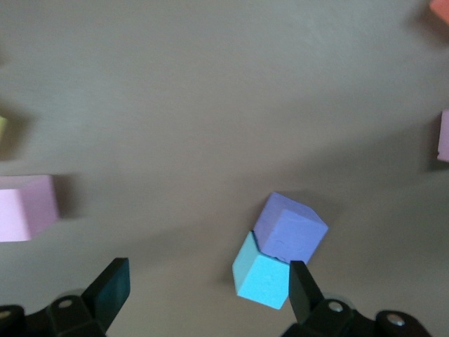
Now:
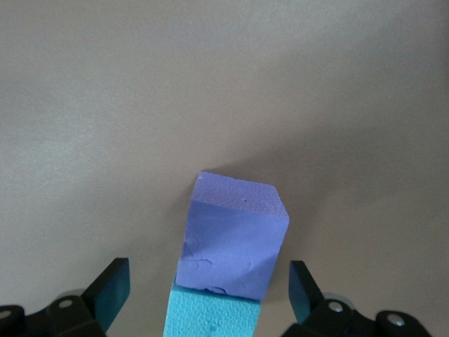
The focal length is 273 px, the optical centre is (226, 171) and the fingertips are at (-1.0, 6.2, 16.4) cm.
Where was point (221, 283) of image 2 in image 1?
[284, 256]
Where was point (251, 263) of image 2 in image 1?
[302, 247]
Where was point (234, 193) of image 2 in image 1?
[296, 209]
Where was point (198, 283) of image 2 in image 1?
[273, 253]
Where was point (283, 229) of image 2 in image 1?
[323, 233]
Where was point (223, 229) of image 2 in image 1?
[293, 226]
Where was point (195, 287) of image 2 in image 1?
[271, 255]
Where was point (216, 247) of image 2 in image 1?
[287, 235]
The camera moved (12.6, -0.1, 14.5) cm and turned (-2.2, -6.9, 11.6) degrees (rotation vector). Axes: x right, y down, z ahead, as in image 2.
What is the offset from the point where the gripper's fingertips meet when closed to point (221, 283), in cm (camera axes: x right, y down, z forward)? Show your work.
Same point in image 1: (284, 256)
Lens distortion: small
Corrected for the turn = (284, 256) rotated by (2.2, 6.9, -11.6) degrees = (334, 231)
Shift in x = 334 − 221 = 113 px
Pixels from centre = 334 − 226 = 108 px
Depth = (focal length × move right − pixels from centre × move ahead) / shift = (273 × 12.6 − 108 × 14.5) / 113 = (3439.8 − 1566) / 113 = 1873.8 / 113 = 16.6 cm
Right of the camera = (x − centre x) × depth / focal length = (221 − 226) × 16.6 / 273 = -0.3 cm
Down from the camera = (y − centre y) × depth / focal length = (283 − 171) × 16.6 / 273 = 6.8 cm
Offset = (right, down, depth) − fingertips = (-0.3, 6.8, 16.6) − (-1.0, 6.2, 16.4) = (0.7, 0.6, 0.2) cm
Between the fingers? yes
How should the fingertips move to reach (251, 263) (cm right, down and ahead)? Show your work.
Same point in image 1: (302, 247)
Lens distortion: small
Corrected for the turn = (302, 247) rotated by (2.2, 6.9, -11.6) degrees = (351, 218)
Shift in x = 351 − 251 = 100 px
Pixels from centre = 351 − 226 = 125 px
Depth = (focal length × move right − pixels from centre × move ahead) / shift = (273 × 12.6 − 125 × 14.5) / 100 = (3439.8 − 1812.5) / 100 = 1627.3 / 100 = 16.3 cm
Right of the camera = (x − centre x) × depth / focal length = (251 − 226) × 16.3 / 273 = 1.5 cm
Down from the camera = (y − centre y) × depth / focal length = (263 − 171) × 16.3 / 273 = 5.5 cm
Offset = (right, down, depth) − fingertips = (1.5, 5.5, 16.3) − (-1.0, 6.2, 16.4) = (2.5, -0.7, -0.1) cm
Between the fingers? maybe
